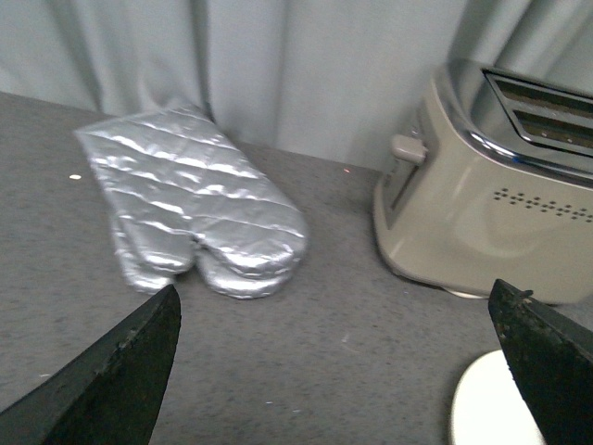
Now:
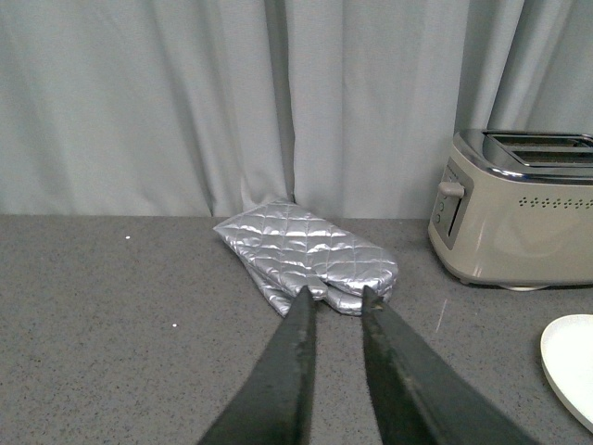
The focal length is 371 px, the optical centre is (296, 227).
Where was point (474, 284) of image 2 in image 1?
[408, 278]
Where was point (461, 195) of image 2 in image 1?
[419, 161]
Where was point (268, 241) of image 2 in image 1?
[146, 166]
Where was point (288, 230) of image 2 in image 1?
[182, 155]
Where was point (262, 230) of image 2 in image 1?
[145, 148]
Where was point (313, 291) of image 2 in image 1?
[165, 262]
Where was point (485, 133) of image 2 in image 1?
[485, 73]
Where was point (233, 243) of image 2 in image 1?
[90, 160]
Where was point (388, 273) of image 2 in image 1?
[287, 251]
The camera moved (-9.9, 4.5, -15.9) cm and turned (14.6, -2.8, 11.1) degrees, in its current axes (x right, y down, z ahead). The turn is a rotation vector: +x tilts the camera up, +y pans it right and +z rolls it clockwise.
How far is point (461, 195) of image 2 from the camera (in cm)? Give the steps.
Match in image 1: (419, 161)
Lens distortion: small
With the camera's turn undone = (419, 161) rotated by (-14.6, 2.8, -11.1) degrees = (431, 231)
Parallax in y = 231 − 195 = 36 px
Pixels from centre = 231 − 227 = 4 px
Depth = (focal length × move down − pixels from centre × move ahead) ÷ parallax = (371 × 4.5 − 4 × (-15.9)) ÷ 36 = (1669.5 − (-63.6)) ÷ 36 = 1733.1 ÷ 36 = 48.1 cm
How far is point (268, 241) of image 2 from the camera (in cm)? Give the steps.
Match in image 1: (146, 166)
Lens distortion: small
With the camera's turn undone = (146, 166) rotated by (-14.6, 2.8, -11.1) degrees = (167, 289)
Parallax in x = 167 − 268 = -101 px
Pixels from centre = 167 − 296 = -129 px
Depth = (focal length × move right − pixels from centre × move ahead) ÷ parallax = (371 × (-9.9) − (-129) × (-15.9)) ÷ (-101) = (-3672.9 − 2051.1) ÷ (-101) = -5724 ÷ (-101) = 56.7 cm
